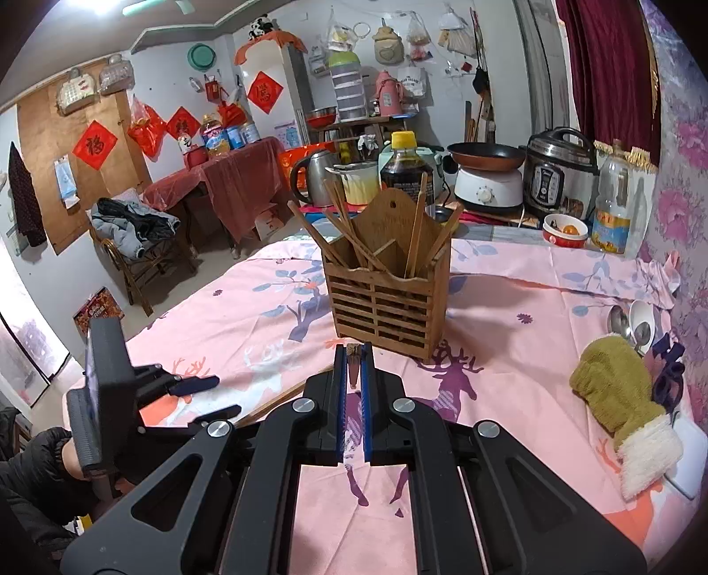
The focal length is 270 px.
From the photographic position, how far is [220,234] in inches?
94.34

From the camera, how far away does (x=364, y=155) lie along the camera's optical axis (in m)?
1.92

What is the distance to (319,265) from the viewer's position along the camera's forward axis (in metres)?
0.61

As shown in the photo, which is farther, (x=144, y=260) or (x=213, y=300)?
(x=144, y=260)

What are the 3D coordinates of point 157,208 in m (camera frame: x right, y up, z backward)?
(-1.518, 0.568, -1.634)

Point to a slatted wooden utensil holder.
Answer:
[387, 305]

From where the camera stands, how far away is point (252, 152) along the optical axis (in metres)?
1.73

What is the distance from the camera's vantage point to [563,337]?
0.975 feet

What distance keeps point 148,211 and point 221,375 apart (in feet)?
6.06

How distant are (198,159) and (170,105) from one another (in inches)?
49.41

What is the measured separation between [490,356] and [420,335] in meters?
0.10

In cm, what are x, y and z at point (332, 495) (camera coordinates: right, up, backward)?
(-2.1, -19.5, -19.4)

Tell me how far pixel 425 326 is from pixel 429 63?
2.30 meters

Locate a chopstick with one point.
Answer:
[353, 361]

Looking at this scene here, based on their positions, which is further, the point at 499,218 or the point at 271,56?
the point at 271,56

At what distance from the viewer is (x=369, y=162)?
0.90 meters

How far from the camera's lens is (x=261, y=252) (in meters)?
0.72

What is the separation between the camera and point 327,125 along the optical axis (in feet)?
6.27

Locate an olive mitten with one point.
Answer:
(620, 398)

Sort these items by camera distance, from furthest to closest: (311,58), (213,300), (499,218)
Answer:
(311,58), (499,218), (213,300)

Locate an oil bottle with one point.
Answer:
(613, 208)

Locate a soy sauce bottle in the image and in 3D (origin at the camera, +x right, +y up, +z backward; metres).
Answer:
[403, 168], at (0.063, 0.150, -0.332)
